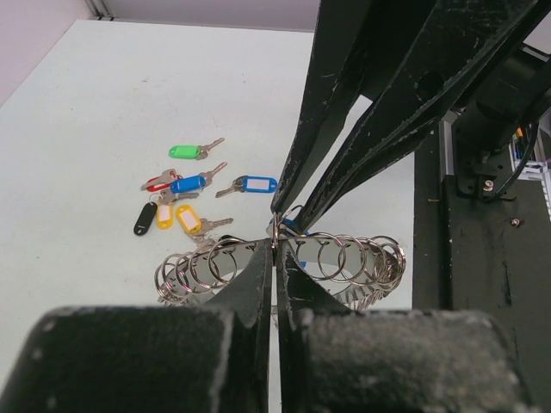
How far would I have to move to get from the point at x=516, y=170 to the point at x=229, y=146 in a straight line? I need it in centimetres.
about 38.2 cm

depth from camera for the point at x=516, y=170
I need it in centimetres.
about 41.4 cm

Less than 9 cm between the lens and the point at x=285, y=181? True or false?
false

